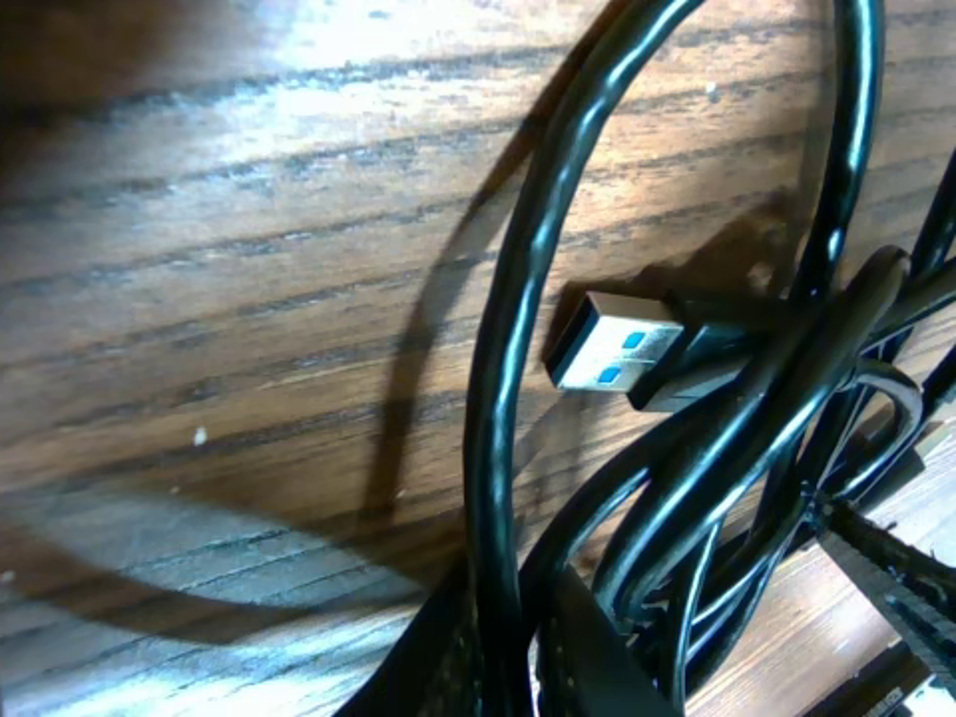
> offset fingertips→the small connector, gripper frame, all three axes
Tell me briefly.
To get to the small connector: 0.01 m right, 0.04 m up and 0.00 m back.
